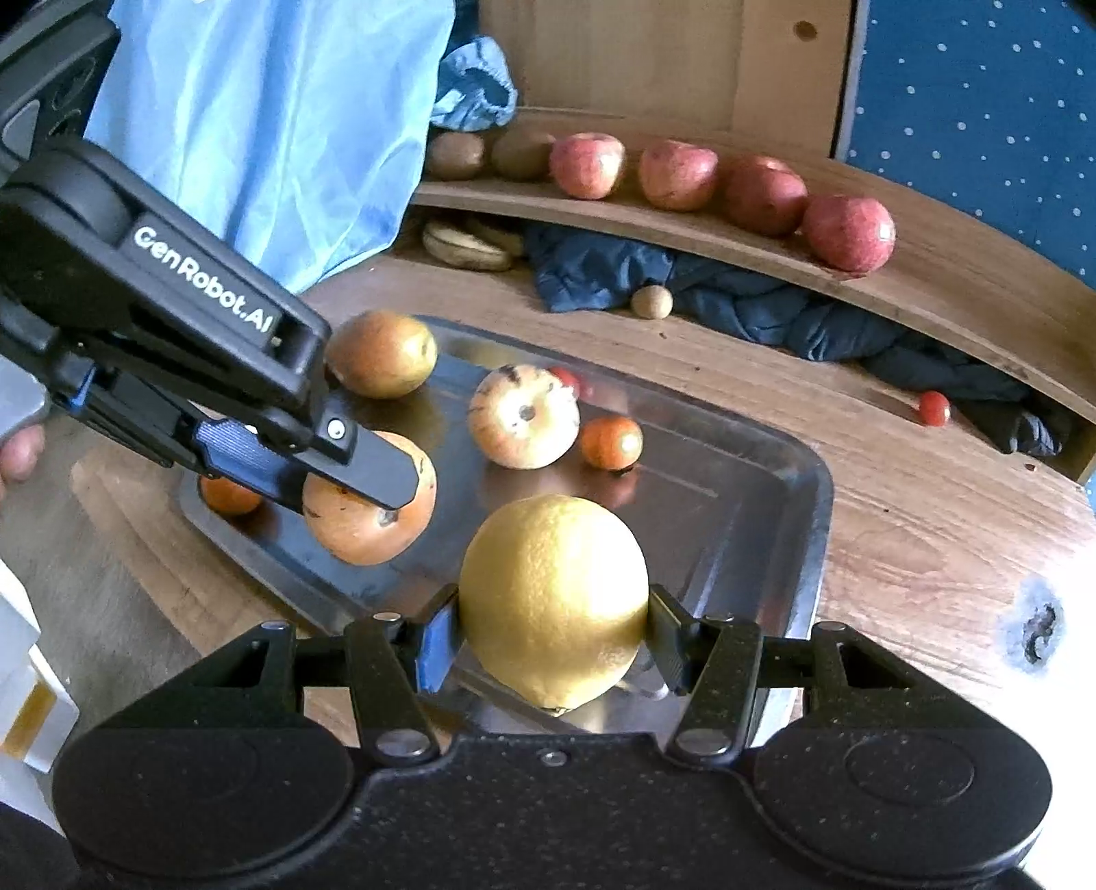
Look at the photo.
For a two-finger grasp, how wide is the yellow lemon at (553, 573)? Answer in a sentence.
=> A grasp on the yellow lemon at (553, 573) requires a jaw opening of about 4.7 centimetres.
How wide must the gripper open to fit around the tan-orange round fruit at (610, 443)? Answer in a sentence.
=> The width across the tan-orange round fruit at (610, 443) works out to 3.0 centimetres.
Along the viewing direction, how far away is the red cherry tomato at (933, 409)? Answer in a sentence.
=> The estimated depth of the red cherry tomato at (933, 409) from the camera is 28.3 centimetres.
If you measured from the camera, would the yellow lemon at (553, 573) or the steel tray be closer? Answer in a sentence.
=> Of the yellow lemon at (553, 573) and the steel tray, nearest the camera position is the yellow lemon.
How far away does the tan-orange round fruit at (610, 443) sit from the point where this was shot? Answer in a sentence.
=> From the lens, the tan-orange round fruit at (610, 443) is about 23.9 centimetres away.
